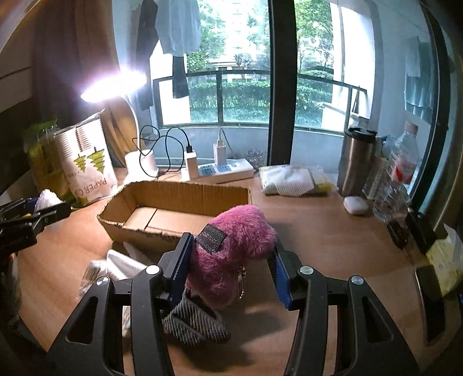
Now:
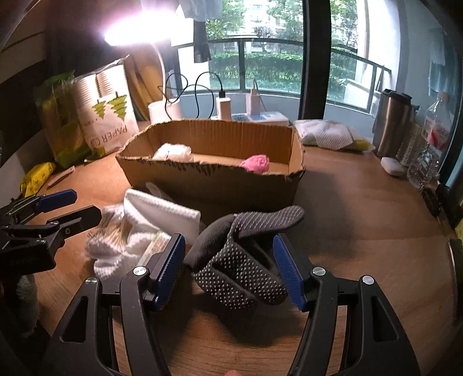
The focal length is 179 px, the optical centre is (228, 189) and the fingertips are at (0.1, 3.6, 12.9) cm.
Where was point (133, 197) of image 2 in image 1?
[114, 257]
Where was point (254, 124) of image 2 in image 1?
[214, 185]
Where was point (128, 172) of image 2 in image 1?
[109, 230]
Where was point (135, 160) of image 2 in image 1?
[112, 225]
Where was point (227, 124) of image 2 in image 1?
[190, 186]
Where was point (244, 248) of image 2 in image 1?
[195, 303]
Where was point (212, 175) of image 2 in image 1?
[173, 242]
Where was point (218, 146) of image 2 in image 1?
[184, 205]
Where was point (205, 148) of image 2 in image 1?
[173, 206]
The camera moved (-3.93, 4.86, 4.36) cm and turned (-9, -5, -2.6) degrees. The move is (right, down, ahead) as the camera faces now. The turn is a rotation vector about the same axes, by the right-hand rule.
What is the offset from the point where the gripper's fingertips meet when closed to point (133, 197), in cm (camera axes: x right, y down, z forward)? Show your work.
In image 1: (114, 257)
Lens distortion: too large to triangulate
Depth ≈ 18.9 cm
Right of the camera ≈ -11.2 cm
Down from the camera ≈ 1.0 cm
Offset = (right, down, depth) − fingertips = (-11.2, 1.0, 18.9) − (0.1, 3.6, 12.9) = (-11.3, -2.6, 6.0) cm
Would closing now pinch that exact spot? no
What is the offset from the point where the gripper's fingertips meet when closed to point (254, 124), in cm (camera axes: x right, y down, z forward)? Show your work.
In image 1: (214, 185)
Lens distortion: too large to triangulate
Depth ≈ 27.4 cm
Right of the camera ≈ 4.2 cm
Down from the camera ≈ -10.4 cm
Offset = (right, down, depth) − fingertips = (4.2, -10.4, 27.4) − (0.1, 3.6, 12.9) = (4.1, -14.0, 14.5) cm
Would closing now pinch that exact spot? no
